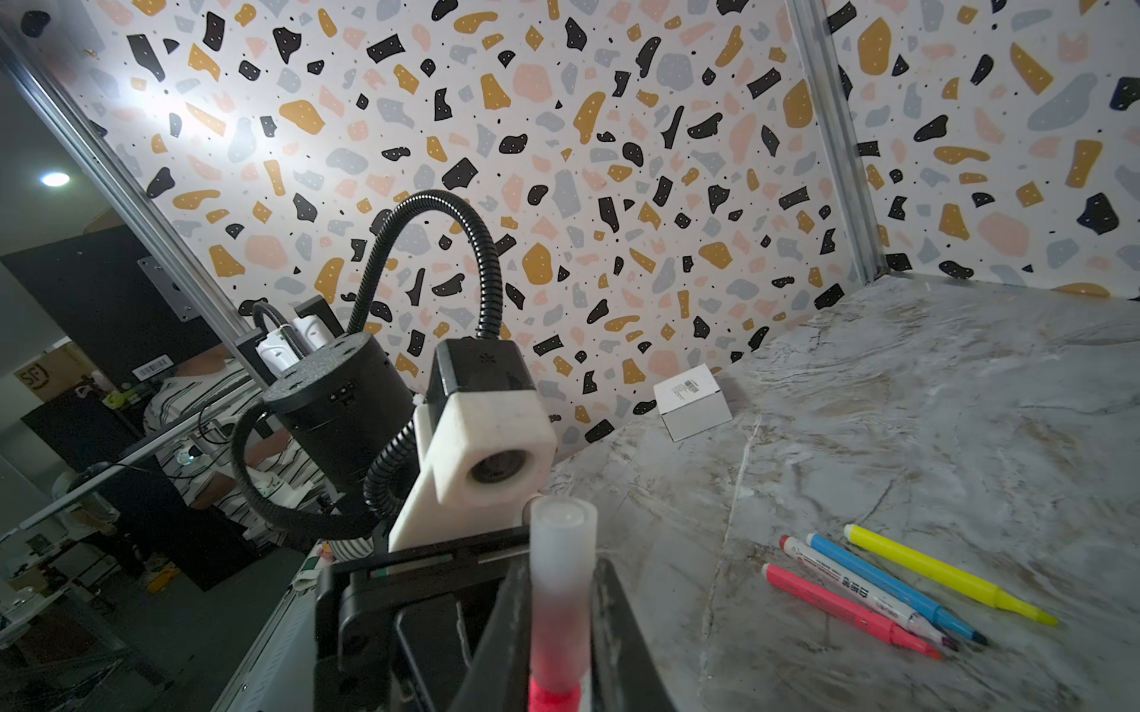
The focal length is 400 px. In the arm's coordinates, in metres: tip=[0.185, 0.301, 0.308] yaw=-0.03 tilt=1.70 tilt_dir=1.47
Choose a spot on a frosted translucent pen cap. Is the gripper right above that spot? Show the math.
Frosted translucent pen cap: at (561, 554)
Spot straight below the gripper: (564, 581)
Error right in the picture ≈ 0.006 m
Error up in the picture ≈ -0.010 m, ignoring height (the point only appears above the landing spot because of the viewpoint)
Picture right, in the arm's axes = (cos(yaw), sin(yaw)) = (cos(-0.03), sin(-0.03)) = (1.000, -0.030)
Picture up, in the arm's axes = (-sin(yaw), cos(yaw)) = (0.030, 1.000)
Move = error right · picture right + error up · picture up = 0.006 · (1.000, -0.030) + (-0.010) · (0.030, 1.000) = (0.006, -0.010) m
New position = tip + move = (0.185, 0.301) + (0.006, -0.010) = (0.191, 0.291) m
Distance to move = √(0.006² + (-0.010)²) = 0.012 m
Lined up (within 0.02 m)? 0.012 < 0.02, so yes
